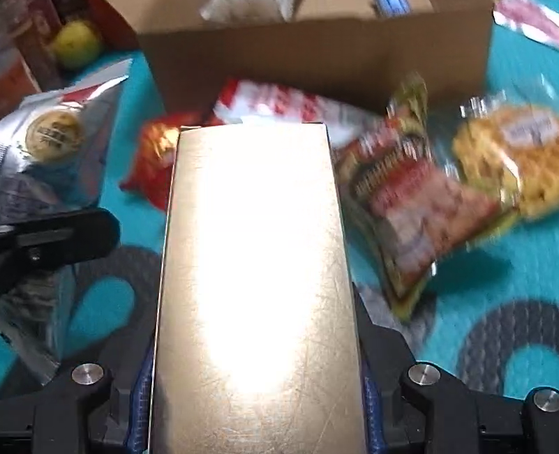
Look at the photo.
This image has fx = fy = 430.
**Report the depth value at the shiny gold box located at (255, 295).**
9.4 cm

**Say the depth of the white-and-red packet located at (294, 107).**
24.9 cm

**Am I right that the pink-and-white wrapper located at (545, 26) is closer to the camera than the surface at (84, 116), or not? (Y/N)**
N

**What's the range from the camera to the red-and-black packet located at (412, 204)?**
18.6 cm

**Is the gap between the camera and the small red pouch located at (154, 155) smaller than 30 cm? (Y/N)**
Y

